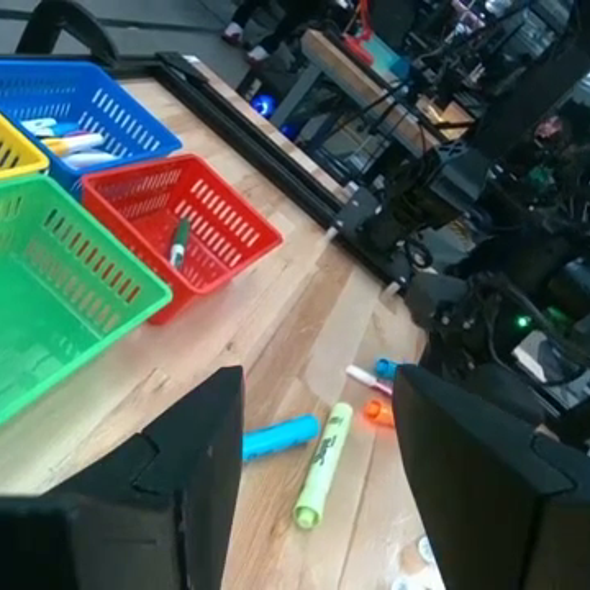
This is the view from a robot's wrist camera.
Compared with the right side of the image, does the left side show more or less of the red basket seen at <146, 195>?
more
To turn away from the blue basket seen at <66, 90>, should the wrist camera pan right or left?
right
